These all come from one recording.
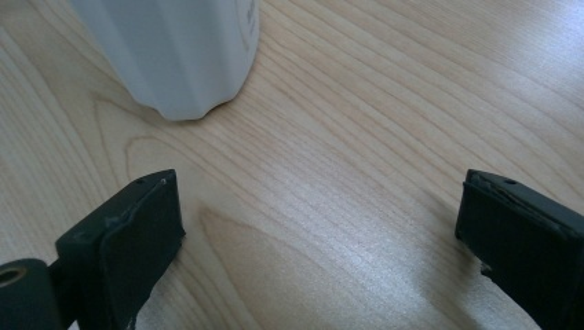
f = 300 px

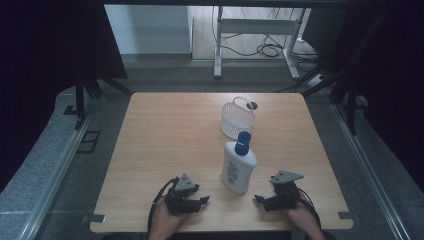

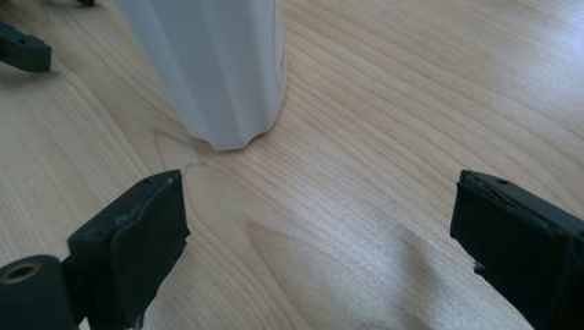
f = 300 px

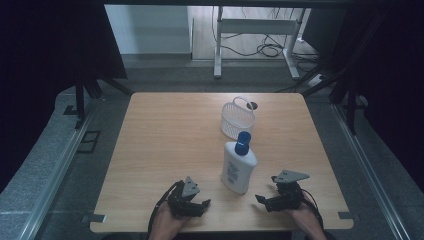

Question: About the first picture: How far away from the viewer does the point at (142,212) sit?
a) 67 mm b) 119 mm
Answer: a

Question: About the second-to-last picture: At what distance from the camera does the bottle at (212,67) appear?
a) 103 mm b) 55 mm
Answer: a

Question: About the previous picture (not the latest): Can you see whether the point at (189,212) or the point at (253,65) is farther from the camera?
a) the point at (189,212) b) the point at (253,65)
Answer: a

